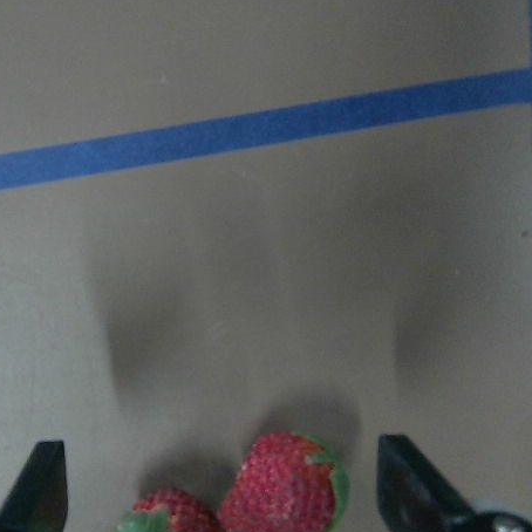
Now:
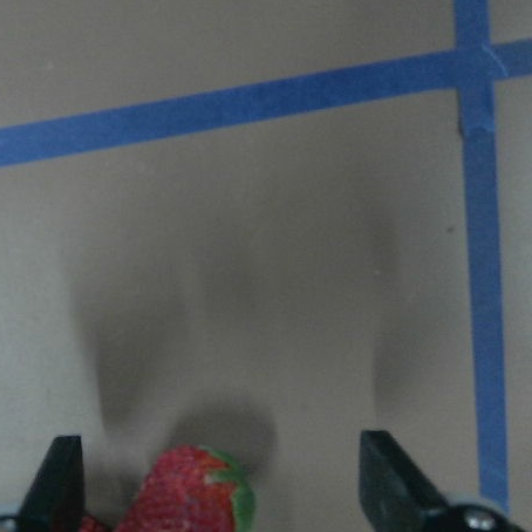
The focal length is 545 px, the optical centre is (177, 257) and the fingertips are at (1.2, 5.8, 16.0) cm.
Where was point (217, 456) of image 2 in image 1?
[312, 440]
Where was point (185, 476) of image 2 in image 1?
[287, 456]
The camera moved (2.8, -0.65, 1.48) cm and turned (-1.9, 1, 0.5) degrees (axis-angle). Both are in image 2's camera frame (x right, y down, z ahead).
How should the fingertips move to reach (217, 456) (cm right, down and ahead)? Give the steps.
Match in image 1: (312, 440)
Lens distortion: small
With the camera's turn undone = (312, 440) rotated by (1.9, -1, -0.5) degrees = (302, 418)
Parallax in x = 302 − 217 = 85 px
Pixels from centre = 302 − 177 = 125 px
Depth = (focal length × move right − pixels from centre × move ahead) ÷ parallax = (545 × 2.8 − 125 × 1.48) ÷ 85 = (1526 − 185) ÷ 85 = 1341 ÷ 85 = 15.8 cm
Right of the camera = (x − centre x) × depth ÷ focal length = (217 − 177) × 15.8 ÷ 545 = 1.2 cm
Down from the camera = (y − centre y) × depth ÷ focal length = (456 − 257) × 15.8 ÷ 545 = 5.8 cm
Offset = (right, down, depth) − fingertips = (1.2, 5.8, 15.8) − (1.2, 5.8, 16.0) = (0.0, 0.0, -0.2) cm
Is that point where the fingertips would close? yes
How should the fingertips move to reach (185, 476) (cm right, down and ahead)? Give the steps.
Match in image 1: (287, 456)
Lens distortion: small
With the camera's turn undone = (287, 456) rotated by (1.9, -1, -0.5) degrees = (278, 434)
Parallax in x = 278 − 185 = 93 px
Pixels from centre = 278 − 177 = 101 px
Depth = (focal length × move right − pixels from centre × move ahead) ÷ parallax = (545 × 2.8 − 101 × 1.48) ÷ 93 = (1526 − 149.48) ÷ 93 = 1376.52 ÷ 93 = 14.8 cm
Right of the camera = (x − centre x) × depth ÷ focal length = (185 − 177) × 14.8 ÷ 545 = 0.2 cm
Down from the camera = (y − centre y) × depth ÷ focal length = (476 − 257) × 14.8 ÷ 545 = 5.9 cm
Offset = (right, down, depth) − fingertips = (0.2, 5.9, 14.8) − (1.2, 5.8, 16.0) = (-1.0, 0.1, -1.2) cm
Is that point where the fingertips would close? yes
